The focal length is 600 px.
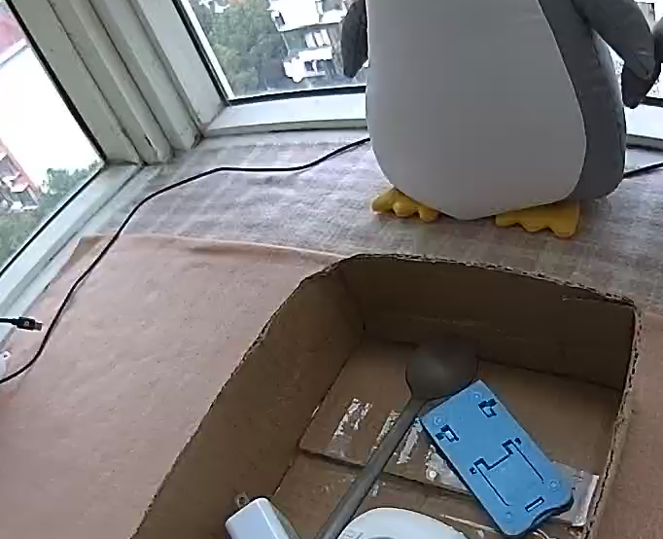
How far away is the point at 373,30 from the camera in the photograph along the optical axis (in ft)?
1.220

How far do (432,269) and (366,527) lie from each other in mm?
129

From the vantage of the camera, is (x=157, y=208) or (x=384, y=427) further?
(x=157, y=208)

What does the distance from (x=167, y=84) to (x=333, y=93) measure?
0.191 metres

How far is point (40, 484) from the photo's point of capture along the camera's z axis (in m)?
0.373

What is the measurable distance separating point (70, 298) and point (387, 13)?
1.252 feet

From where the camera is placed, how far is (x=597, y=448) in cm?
24.3

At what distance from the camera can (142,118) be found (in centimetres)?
65.8

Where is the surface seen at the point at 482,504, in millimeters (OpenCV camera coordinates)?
(64, 99, 235)

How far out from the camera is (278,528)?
0.772ft

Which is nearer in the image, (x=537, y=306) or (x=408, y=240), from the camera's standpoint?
(x=537, y=306)

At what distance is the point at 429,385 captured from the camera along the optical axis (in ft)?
0.936

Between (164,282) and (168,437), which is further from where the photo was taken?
(164,282)

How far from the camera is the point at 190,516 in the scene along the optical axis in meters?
0.250

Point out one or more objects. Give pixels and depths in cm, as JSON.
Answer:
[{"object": "box", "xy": [617, 426], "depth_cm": 18.6}]

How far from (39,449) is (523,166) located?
389 mm

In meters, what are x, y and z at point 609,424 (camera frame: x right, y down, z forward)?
(0.128, 0.067, 0.249)

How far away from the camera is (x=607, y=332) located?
24.3 centimetres
